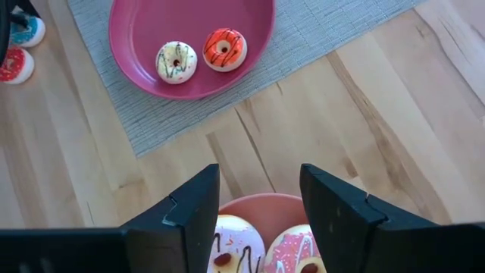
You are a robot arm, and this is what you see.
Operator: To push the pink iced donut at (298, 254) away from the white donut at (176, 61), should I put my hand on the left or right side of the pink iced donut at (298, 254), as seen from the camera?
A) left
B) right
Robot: A) left
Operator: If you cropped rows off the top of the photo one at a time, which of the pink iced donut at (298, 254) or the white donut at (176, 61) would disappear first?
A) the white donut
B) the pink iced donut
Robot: A) the white donut
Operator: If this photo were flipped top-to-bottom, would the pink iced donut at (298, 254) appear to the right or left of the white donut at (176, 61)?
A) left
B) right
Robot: B) right
